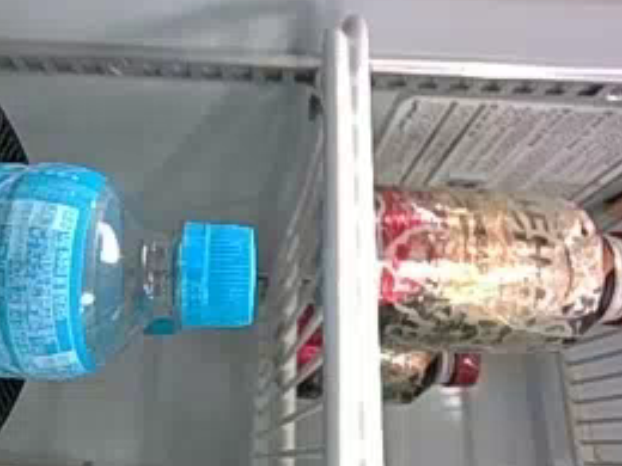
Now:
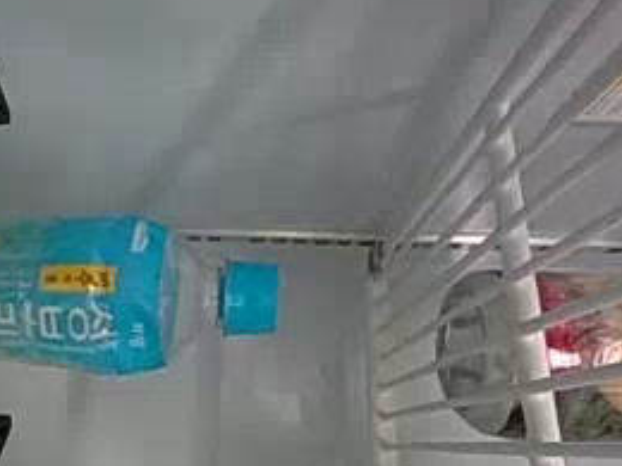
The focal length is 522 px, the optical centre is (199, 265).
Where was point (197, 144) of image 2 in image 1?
[136, 217]
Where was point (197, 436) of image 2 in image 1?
[138, 407]
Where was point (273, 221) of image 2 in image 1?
hidden
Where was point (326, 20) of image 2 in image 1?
[195, 168]
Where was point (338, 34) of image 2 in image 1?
[203, 174]
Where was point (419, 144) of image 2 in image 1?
[270, 223]
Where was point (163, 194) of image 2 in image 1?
hidden
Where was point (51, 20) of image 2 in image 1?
[50, 160]
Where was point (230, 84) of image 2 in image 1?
[151, 191]
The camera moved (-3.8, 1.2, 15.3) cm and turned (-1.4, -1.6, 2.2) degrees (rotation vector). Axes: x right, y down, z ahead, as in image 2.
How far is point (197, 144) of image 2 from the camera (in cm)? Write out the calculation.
In image 1: (136, 217)
Lens distortion: small
Without the rotation = (136, 217) rotated by (1.4, 1.6, -2.2) degrees = (149, 206)
Parallax in y = 206 − 144 = 62 px
Pixels from centre = 206 − 265 = -59 px
Depth = (focal length × move down − pixels from centre × move ahead) ÷ parallax = (522 × 1.2 − (-59) × 15.3) ÷ 62 = (626.4 − (-902.7)) ÷ 62 = 1529.1 ÷ 62 = 24.7 cm
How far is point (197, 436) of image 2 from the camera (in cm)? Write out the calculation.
In image 1: (138, 407)
Lens distortion: small
Without the rotation = (138, 407) rotated by (1.4, 1.6, -2.2) degrees = (158, 395)
Parallax in y = 395 − 436 = -41 px
Pixels from centre = 395 − 265 = 130 px
Depth = (focal length × move down − pixels from centre × move ahead) ÷ parallax = (522 × 1.2 − 130 × 15.3) ÷ (-41) = (626.4 − 1989) ÷ (-41) = -1362.6 ÷ (-41) = 33.2 cm
